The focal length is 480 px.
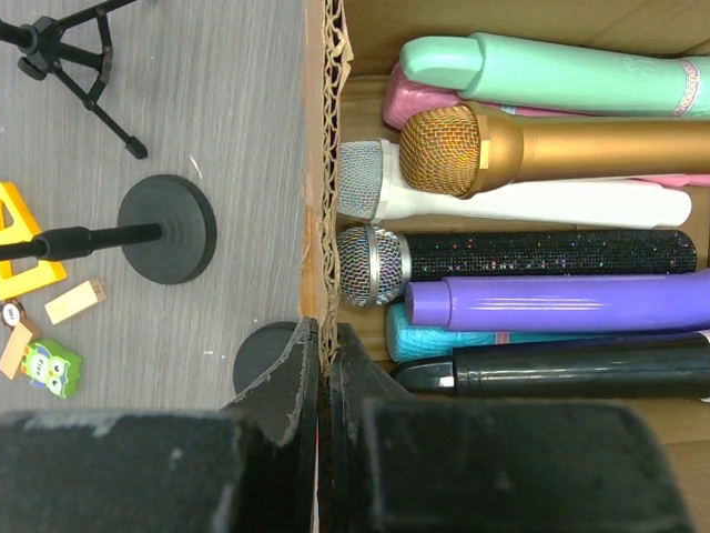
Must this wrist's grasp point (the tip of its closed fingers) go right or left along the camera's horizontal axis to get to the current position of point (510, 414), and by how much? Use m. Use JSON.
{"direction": "right", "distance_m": 0.020}

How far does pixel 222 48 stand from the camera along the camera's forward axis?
17.08 inches

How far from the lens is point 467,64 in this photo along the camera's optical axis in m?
0.24

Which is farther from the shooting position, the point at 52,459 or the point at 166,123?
the point at 166,123

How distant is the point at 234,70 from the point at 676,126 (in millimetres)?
346

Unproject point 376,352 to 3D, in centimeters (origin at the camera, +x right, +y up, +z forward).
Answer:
(1.4, -5.6, 31.2)

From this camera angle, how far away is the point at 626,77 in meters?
0.26

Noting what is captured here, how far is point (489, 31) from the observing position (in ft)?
0.81

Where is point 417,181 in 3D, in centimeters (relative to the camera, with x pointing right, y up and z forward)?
(3.2, 4.4, 25.1)

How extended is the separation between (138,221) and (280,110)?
0.18 m

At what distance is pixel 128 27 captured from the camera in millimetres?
457

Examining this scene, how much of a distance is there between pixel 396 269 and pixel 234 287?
23.9cm

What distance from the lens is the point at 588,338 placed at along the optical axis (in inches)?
10.90

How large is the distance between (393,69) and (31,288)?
19.19 inches

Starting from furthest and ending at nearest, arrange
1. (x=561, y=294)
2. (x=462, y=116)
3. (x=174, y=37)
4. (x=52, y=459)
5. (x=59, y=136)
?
(x=59, y=136) > (x=174, y=37) > (x=561, y=294) > (x=462, y=116) > (x=52, y=459)

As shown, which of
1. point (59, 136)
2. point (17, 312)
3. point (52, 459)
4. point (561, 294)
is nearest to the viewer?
point (52, 459)

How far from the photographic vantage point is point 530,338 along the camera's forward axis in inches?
11.04

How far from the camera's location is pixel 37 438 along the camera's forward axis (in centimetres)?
3.2

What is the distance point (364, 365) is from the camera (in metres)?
0.10

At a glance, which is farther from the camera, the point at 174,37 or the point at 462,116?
the point at 174,37

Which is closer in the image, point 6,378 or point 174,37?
point 174,37

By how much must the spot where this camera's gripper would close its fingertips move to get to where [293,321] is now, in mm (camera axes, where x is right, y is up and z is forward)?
(-50, -33, 306)

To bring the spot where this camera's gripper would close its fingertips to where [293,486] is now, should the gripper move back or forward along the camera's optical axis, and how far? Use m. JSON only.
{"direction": "back", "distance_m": 0.097}

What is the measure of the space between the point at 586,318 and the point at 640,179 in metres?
0.11

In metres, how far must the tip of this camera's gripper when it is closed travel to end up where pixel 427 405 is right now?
0.12

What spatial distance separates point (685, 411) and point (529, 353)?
0.09 metres

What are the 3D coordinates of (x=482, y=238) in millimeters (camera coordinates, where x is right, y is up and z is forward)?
(76, 17, 292)
